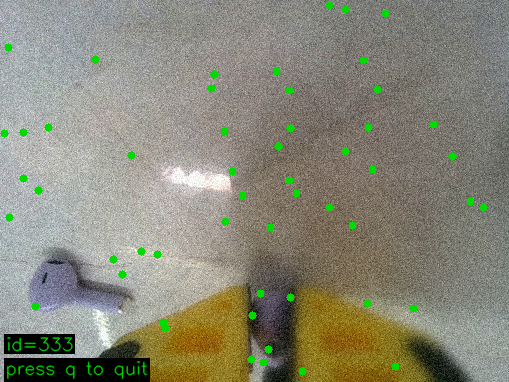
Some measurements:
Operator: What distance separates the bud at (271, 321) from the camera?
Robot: 8.2 cm or so.
